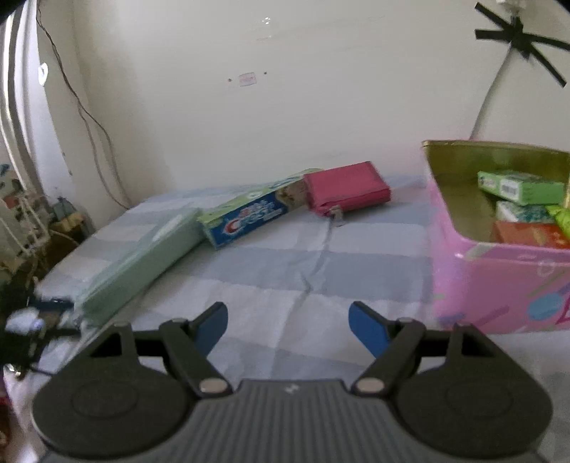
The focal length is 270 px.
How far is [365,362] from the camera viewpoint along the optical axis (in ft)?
0.509

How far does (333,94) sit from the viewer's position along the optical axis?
39.3 cm

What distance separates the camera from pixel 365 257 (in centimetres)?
24.7

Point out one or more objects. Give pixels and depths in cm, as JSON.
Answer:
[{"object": "red purse", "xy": [347, 191], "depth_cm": 31.7}, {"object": "toothpaste box", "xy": [253, 217], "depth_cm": 34.7}, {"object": "pink tin", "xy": [499, 284], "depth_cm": 11.9}, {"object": "desk", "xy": [285, 270], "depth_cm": 25.9}]

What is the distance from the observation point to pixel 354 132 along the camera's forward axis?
1.380 feet

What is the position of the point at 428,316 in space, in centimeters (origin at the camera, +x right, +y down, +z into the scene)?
(10.0, 5.1, 17.1)

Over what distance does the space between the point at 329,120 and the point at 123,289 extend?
1.341 ft

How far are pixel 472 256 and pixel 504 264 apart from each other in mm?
22

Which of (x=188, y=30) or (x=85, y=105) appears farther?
(x=85, y=105)

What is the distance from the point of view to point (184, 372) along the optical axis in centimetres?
6.0

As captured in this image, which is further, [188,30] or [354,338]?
[188,30]

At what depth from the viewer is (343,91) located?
1.260 feet

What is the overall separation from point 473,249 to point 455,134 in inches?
13.64

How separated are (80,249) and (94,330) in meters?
0.391

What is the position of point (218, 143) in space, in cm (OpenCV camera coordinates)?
(-15.8, -22.2, 52.7)

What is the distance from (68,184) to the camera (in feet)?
1.895

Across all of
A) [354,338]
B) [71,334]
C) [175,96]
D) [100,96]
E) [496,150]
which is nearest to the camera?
[354,338]

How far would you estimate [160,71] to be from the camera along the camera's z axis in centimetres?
45.4
